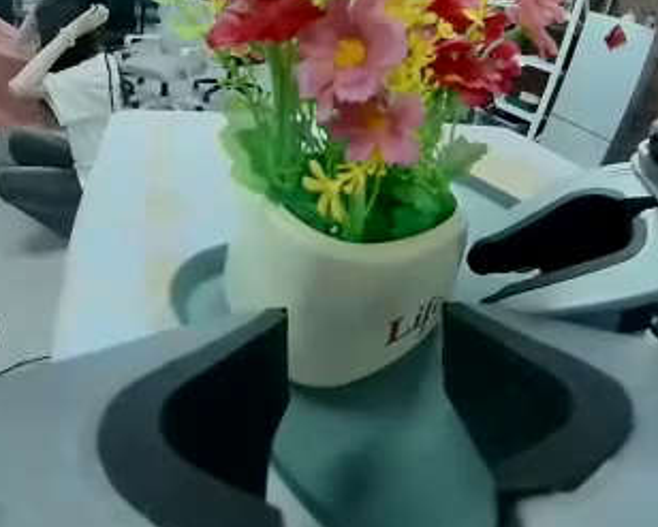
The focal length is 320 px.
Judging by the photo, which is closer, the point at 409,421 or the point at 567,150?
the point at 409,421

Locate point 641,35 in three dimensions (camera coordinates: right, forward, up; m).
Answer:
(2.108, 1.201, 1.341)

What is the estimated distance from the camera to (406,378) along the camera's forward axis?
0.17m

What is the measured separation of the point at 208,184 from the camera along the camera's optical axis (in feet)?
0.86

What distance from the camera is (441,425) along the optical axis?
0.502 ft

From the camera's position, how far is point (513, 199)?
1.062ft

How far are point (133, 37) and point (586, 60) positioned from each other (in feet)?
11.11

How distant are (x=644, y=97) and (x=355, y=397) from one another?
3.29 metres

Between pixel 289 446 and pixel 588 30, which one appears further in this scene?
pixel 588 30

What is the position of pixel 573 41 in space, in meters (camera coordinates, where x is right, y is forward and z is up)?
(1.854, 1.621, 1.536)

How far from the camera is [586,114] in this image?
5.763ft

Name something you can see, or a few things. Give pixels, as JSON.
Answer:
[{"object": "cream pot", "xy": [345, 293]}]

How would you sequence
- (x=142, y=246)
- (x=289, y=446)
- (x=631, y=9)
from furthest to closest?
(x=631, y=9), (x=142, y=246), (x=289, y=446)

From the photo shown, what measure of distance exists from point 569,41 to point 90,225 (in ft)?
9.25

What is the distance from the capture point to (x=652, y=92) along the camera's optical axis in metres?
1.65

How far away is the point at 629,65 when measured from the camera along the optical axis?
1.36 m

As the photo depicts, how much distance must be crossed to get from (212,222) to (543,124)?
2813 mm

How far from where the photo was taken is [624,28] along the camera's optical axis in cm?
126.7
